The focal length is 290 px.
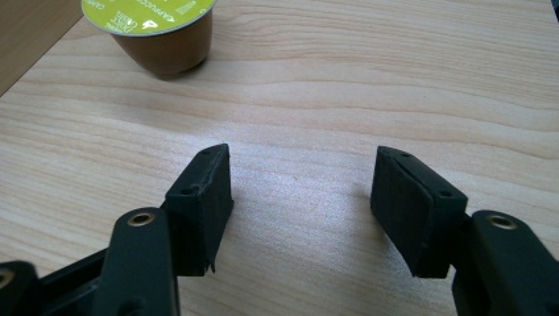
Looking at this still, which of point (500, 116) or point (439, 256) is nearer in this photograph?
point (439, 256)

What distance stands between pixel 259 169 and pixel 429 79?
0.313 ft

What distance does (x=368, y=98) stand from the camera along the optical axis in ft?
0.437

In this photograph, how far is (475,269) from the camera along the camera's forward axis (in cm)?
6.0

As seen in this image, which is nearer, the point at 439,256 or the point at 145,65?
the point at 439,256

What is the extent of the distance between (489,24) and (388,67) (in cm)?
7.4

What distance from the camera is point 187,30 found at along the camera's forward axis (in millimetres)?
109

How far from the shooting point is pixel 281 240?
0.101 m

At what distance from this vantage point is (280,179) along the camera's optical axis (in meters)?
0.112

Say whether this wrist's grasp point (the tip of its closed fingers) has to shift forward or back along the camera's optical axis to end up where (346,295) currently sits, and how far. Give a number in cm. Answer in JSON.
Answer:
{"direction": "back", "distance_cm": 2.0}

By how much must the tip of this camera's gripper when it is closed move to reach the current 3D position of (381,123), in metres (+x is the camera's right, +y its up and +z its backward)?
(0.036, 0.022, -0.014)

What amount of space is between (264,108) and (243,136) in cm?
1.7

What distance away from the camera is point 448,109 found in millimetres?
130

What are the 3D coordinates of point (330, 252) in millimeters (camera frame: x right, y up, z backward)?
(18, -33, -99)

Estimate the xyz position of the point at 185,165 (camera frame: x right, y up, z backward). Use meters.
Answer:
(-0.038, -0.003, -0.115)

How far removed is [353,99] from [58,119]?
133mm

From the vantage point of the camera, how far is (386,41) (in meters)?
0.153

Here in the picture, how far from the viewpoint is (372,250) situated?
0.099 m

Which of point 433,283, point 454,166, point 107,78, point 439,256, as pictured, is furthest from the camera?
point 107,78

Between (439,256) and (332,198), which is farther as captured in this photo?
(332,198)

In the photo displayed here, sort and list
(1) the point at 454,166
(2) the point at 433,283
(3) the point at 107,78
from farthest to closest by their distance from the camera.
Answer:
1. (3) the point at 107,78
2. (1) the point at 454,166
3. (2) the point at 433,283

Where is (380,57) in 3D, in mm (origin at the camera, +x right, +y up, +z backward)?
(52, 52, -147)

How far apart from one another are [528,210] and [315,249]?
0.270 feet

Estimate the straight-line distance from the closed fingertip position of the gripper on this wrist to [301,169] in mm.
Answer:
3

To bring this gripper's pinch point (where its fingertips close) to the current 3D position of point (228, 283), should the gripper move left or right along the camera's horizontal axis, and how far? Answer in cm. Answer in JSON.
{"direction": "left", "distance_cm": 2.5}

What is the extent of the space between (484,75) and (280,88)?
102 mm

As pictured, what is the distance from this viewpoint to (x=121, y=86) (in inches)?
5.34
